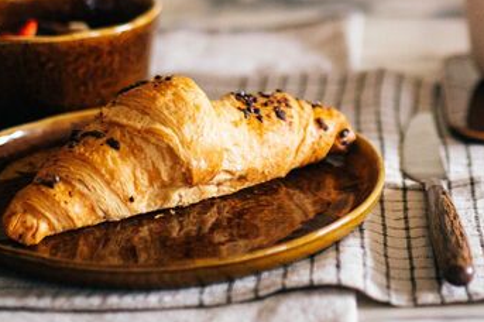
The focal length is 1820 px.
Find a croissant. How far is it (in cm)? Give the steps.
Pixel: (171, 156)
Opposite edges: (4, 209), (340, 113)
Apparent span = sqrt((340 - 4)^2 + (209 - 113)^2) = 349 px
Physical span ≈ 15.7 cm
Distance from the camera = focal length * physical span / apparent span = 1820 * 15.7 / 349 = 81.9 cm
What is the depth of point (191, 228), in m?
0.801
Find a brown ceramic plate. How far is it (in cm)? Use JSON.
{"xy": [162, 232], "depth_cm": 79.7}
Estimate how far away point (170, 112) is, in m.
0.818
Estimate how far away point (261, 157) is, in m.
0.837
